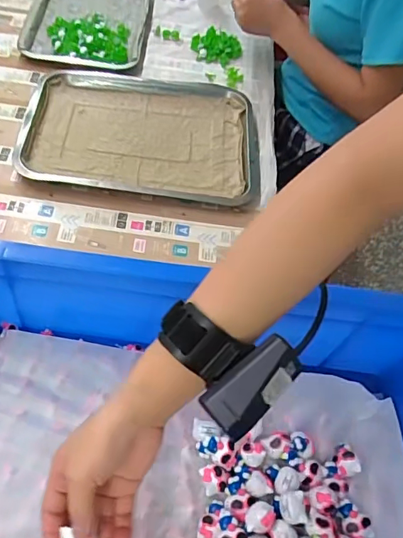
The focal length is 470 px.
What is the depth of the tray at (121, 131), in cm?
74.4
